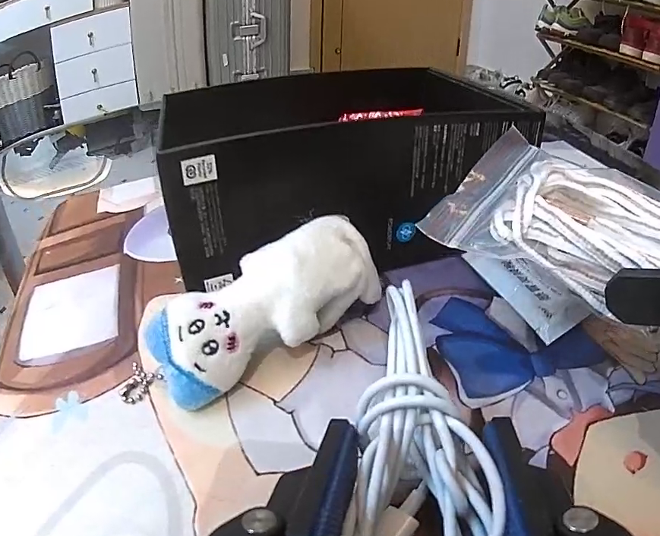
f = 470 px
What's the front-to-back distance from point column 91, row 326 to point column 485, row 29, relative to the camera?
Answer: The gap is 2105 millimetres.
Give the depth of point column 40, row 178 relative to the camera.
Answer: About 1611 millimetres.
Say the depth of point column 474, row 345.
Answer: Around 179 millimetres.
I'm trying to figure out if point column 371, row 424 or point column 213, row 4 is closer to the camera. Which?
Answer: Point column 371, row 424.
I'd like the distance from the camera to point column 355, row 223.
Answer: I'd estimate 200 millimetres.
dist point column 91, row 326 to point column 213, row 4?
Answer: Around 1805 millimetres, point to point.
